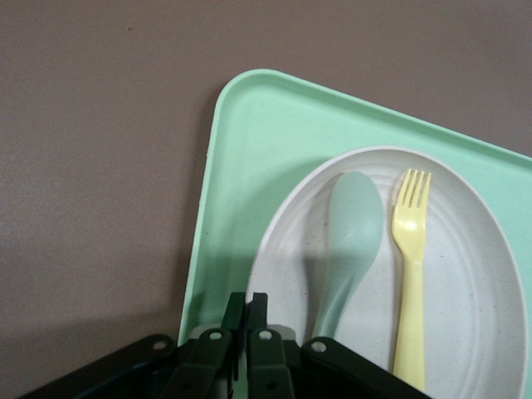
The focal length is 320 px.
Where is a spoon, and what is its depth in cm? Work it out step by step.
Pixel: (355, 204)
Edge pixels: (328, 253), (374, 258)
Size in pixels = √((374 - 328)² + (258 - 253)²) = 46 px
Real size ≈ 2.9 cm
Distance from the camera = focal length · real size / size in pixels = 320 · 2.9 / 46 = 20.2 cm
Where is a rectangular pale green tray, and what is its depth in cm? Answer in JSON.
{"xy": [279, 124], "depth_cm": 20.2}
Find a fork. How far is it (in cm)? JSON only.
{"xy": [411, 205], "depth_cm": 21.3}
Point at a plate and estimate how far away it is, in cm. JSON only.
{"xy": [475, 319], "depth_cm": 21.6}
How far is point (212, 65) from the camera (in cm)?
19.5
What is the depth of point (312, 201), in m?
0.192
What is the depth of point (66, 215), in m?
0.158
